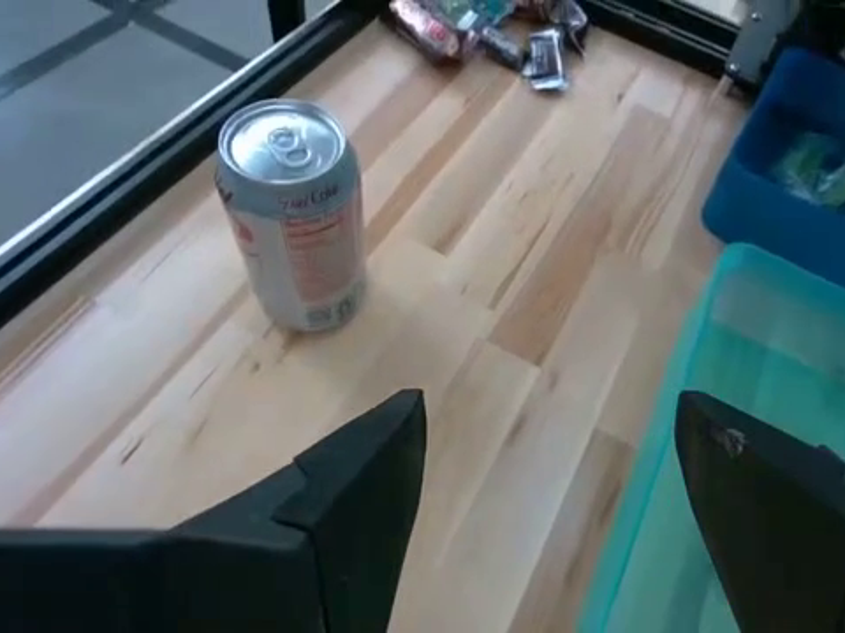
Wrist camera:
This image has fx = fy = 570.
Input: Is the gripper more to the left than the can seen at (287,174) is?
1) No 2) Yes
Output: 1
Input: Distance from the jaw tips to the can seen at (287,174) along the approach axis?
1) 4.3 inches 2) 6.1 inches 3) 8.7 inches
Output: 2
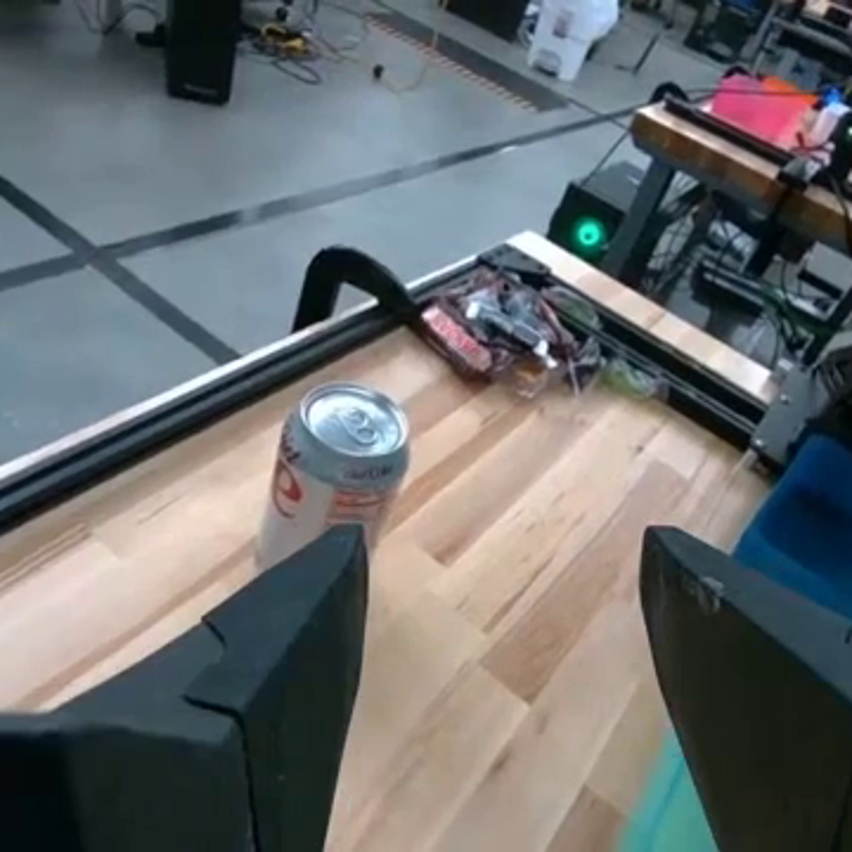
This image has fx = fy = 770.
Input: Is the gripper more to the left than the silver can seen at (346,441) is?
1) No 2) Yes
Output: 1
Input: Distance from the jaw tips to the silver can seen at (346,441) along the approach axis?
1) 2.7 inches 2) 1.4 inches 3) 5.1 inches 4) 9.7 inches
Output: 4
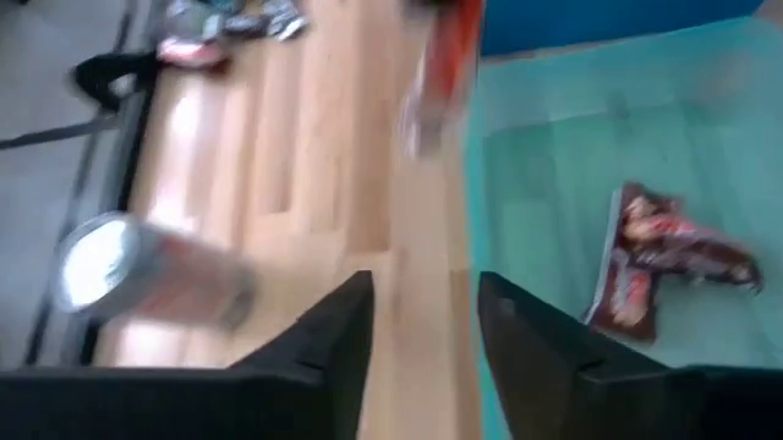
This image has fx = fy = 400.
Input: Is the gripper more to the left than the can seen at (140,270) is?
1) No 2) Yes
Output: 1
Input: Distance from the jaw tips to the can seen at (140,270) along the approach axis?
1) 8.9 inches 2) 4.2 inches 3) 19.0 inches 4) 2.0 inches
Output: 2
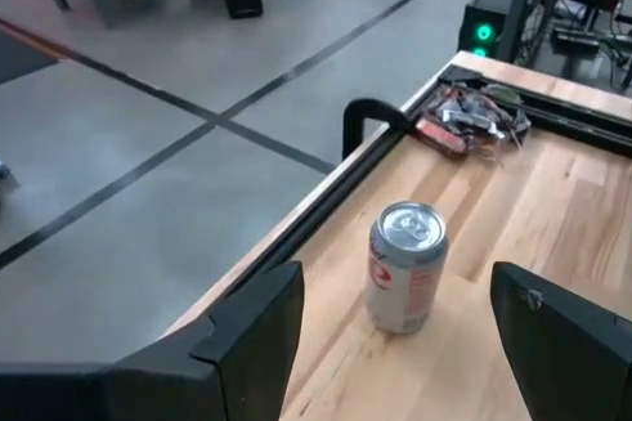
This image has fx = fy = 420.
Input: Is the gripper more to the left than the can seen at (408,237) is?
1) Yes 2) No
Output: 1
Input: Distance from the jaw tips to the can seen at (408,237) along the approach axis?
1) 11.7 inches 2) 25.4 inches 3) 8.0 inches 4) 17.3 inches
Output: 3
